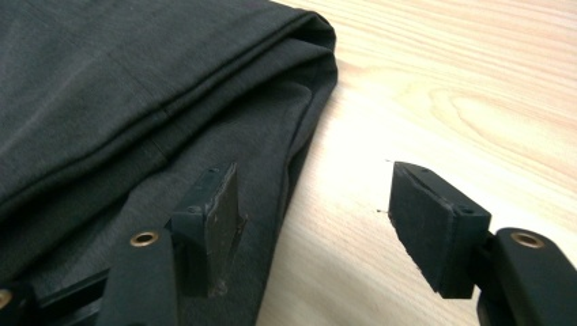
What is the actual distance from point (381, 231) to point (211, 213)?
3.51 inches

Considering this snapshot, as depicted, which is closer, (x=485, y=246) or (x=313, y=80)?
(x=485, y=246)

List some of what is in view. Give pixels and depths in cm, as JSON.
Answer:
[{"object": "cloth", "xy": [138, 88], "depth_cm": 13.4}]

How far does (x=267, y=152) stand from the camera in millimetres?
139

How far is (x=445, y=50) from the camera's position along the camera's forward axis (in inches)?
7.54

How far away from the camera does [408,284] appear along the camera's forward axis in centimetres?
12.0

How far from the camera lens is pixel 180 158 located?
0.461 ft

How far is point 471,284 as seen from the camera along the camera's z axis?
0.235 feet

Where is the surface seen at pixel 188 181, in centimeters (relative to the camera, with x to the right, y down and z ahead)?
(-4.3, 0.8, 12.9)

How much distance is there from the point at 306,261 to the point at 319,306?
1.8 cm

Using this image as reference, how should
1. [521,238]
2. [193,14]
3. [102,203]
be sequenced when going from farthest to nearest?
1. [193,14]
2. [102,203]
3. [521,238]

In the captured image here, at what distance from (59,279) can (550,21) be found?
0.309 metres

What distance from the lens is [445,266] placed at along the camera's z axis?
71 mm

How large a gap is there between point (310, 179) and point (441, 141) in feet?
0.242

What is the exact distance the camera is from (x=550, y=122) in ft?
0.514

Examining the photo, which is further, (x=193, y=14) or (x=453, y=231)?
(x=193, y=14)

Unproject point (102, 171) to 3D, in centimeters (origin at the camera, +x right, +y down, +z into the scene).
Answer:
(-8.3, 0.4, 13.2)

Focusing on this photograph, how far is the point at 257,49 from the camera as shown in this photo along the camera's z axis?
0.487ft
